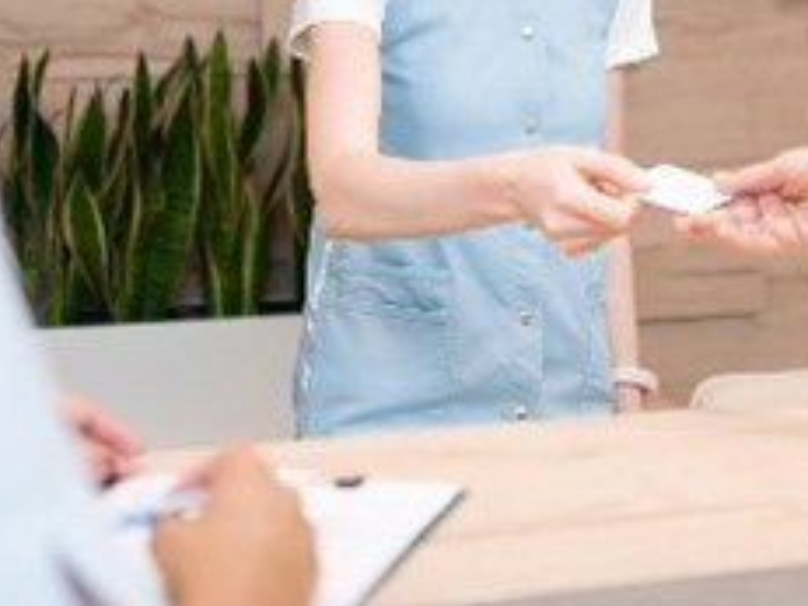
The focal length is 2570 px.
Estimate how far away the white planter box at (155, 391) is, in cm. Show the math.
Edges: (52, 373), (297, 355)
Real size across the view ≈ 37.0 cm
Apparent size = √((297 - 52)² + (373 - 355)²) = 246 px
Depth = focal length · real size / apparent size = 2570 · 37.0 / 246 = 386.5 cm
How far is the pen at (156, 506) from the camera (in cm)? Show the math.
Edges: (122, 523), (201, 494)
Real size across the view ≈ 5.1 cm
Apparent size = √((201 - 122)² + (523 - 494)²) = 84 px
Depth = focal length · real size / apparent size = 2570 · 5.1 / 84 = 156.0 cm
